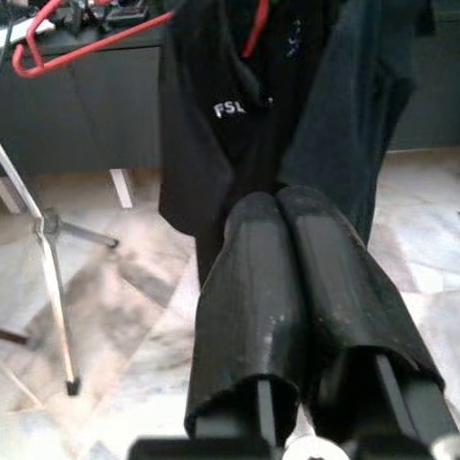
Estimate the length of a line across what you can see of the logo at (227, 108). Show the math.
Physical span ≈ 3.4 cm
Edge pixels: (215, 111), (241, 106)
Apparent span = sqrt((241 - 215)^2 + (111 - 106)^2) = 26 px
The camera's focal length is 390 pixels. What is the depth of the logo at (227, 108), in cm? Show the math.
Depth = focal length * physical span / apparent span = 390 * 3.4 / 26 = 51.0 cm
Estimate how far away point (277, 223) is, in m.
0.073
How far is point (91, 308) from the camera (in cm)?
99.8
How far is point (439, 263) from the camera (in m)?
1.035
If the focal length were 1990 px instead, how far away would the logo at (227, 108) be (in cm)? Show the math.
Depth = focal length * physical span / apparent span = 1990 * 3.4 / 26 = 260.2 cm
